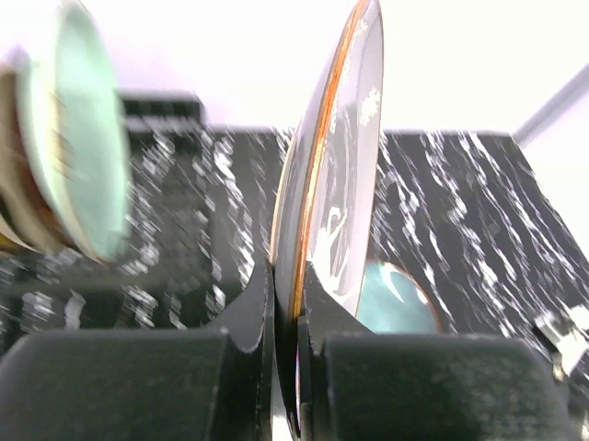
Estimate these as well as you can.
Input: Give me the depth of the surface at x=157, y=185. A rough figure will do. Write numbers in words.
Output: sixty-two centimetres
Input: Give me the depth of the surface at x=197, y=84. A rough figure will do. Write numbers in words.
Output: sixty-one centimetres
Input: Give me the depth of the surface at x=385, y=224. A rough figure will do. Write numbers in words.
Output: sixty-eight centimetres
